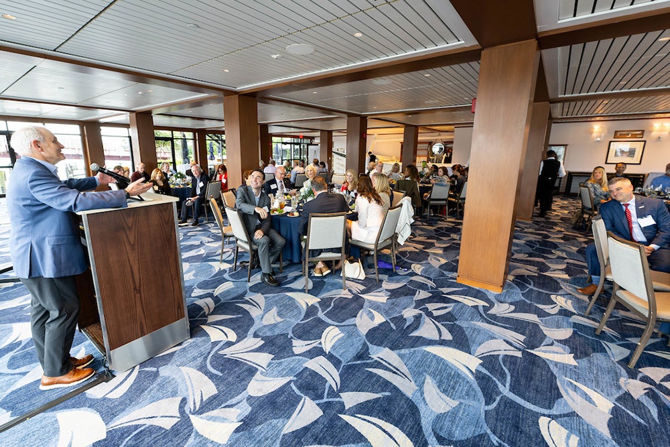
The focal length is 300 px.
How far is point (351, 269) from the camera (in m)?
3.99
